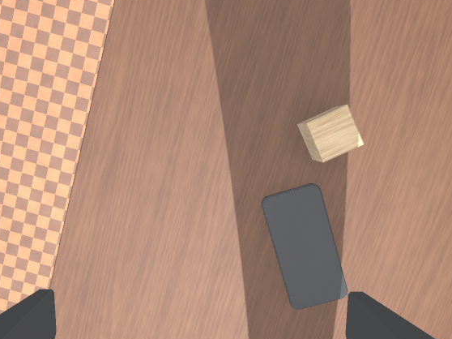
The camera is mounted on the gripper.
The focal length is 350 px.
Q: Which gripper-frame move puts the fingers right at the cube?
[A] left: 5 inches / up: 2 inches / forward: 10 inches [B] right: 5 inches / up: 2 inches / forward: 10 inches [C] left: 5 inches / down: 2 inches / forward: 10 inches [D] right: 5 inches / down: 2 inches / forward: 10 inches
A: B
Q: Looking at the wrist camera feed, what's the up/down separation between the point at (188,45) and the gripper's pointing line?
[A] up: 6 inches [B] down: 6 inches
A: A
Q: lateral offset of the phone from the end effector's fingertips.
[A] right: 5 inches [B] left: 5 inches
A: A
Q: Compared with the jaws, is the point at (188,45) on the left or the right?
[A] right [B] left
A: B
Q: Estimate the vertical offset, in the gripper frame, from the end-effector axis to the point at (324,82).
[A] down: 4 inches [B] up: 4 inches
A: B
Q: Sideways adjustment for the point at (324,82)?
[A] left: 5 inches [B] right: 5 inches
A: B
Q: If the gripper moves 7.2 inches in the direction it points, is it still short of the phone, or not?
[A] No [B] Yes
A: B
